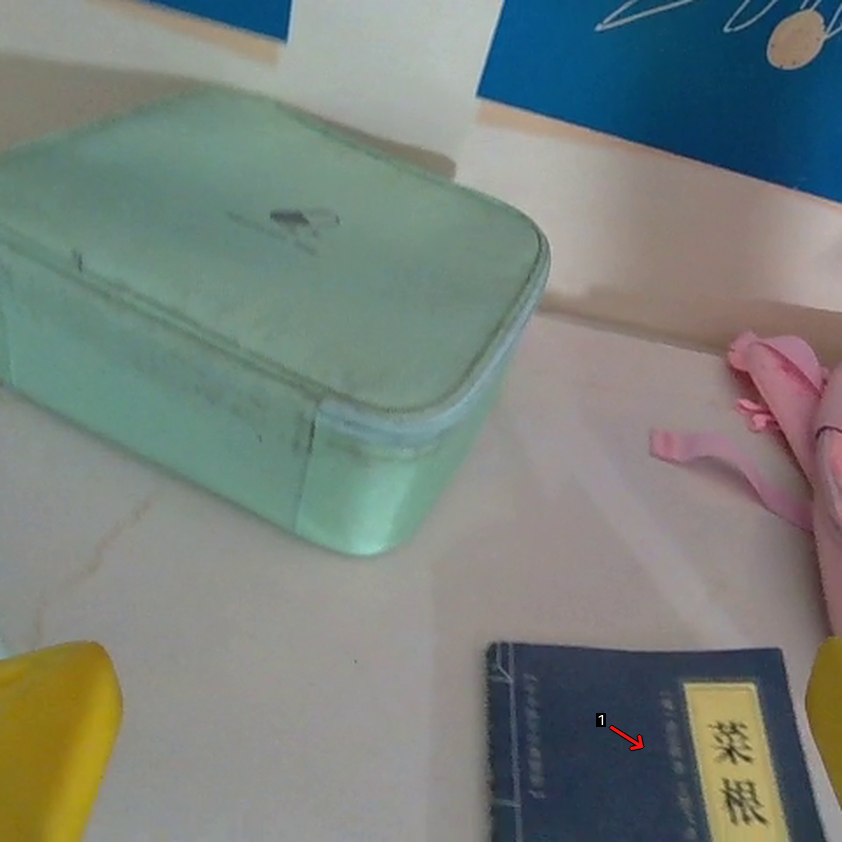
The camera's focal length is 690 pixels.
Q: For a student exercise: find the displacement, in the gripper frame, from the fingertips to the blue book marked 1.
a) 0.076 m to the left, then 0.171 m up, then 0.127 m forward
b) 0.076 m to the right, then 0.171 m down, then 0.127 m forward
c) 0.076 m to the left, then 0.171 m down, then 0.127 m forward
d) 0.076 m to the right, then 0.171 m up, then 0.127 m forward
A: b
